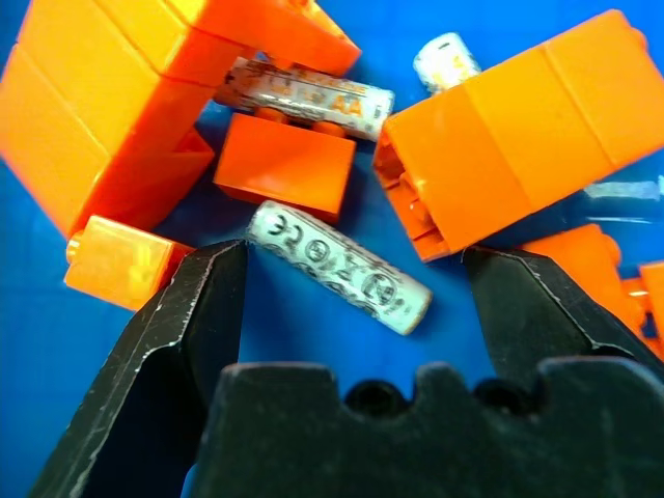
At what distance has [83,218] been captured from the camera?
0.08 meters

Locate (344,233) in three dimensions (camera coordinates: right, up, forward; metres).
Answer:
(0.005, 0.004, 0.106)

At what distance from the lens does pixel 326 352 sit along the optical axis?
0.331ft

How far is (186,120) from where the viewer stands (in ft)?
0.27

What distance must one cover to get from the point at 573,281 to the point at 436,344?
0.110 feet

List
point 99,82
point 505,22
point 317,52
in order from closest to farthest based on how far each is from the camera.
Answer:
1. point 99,82
2. point 317,52
3. point 505,22

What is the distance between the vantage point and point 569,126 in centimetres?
8.1

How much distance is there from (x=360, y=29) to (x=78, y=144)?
81mm

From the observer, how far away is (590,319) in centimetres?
6.8

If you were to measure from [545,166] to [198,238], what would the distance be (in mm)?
81

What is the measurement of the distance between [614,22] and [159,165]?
99mm

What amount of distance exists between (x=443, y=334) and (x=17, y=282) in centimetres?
10.8

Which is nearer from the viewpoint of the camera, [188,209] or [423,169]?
[423,169]

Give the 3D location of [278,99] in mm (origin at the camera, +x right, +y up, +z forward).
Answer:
(-12, 37, 100)

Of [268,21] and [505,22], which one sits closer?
[268,21]

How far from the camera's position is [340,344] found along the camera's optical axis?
10.1 centimetres

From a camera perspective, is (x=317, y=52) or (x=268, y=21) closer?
(x=268, y=21)

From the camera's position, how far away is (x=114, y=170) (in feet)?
0.25

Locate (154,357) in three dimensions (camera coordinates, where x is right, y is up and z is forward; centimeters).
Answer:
(-2.6, -1.7, 6.2)

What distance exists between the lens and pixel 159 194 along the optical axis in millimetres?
94

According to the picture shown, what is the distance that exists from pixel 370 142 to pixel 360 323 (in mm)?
48

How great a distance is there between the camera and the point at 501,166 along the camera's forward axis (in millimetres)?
79

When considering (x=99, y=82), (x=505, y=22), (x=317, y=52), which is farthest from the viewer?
(x=505, y=22)
